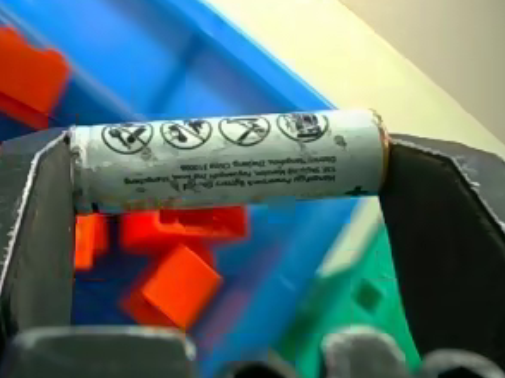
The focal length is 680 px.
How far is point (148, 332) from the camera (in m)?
0.06
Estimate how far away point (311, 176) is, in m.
0.10
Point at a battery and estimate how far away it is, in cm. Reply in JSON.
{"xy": [229, 158], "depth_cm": 10.5}
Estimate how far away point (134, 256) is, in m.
0.20
